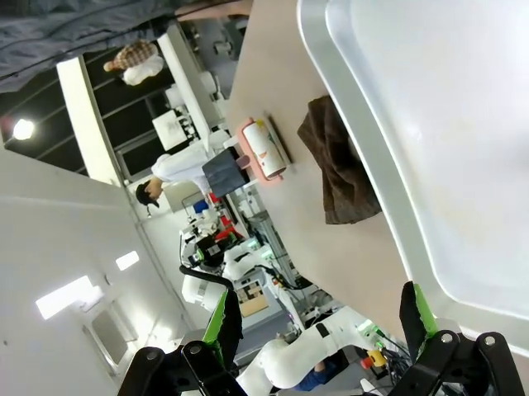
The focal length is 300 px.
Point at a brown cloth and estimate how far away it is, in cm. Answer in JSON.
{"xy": [350, 198], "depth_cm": 34.4}
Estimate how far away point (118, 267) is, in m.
3.741
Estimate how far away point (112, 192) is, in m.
5.033
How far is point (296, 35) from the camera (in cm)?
32.9
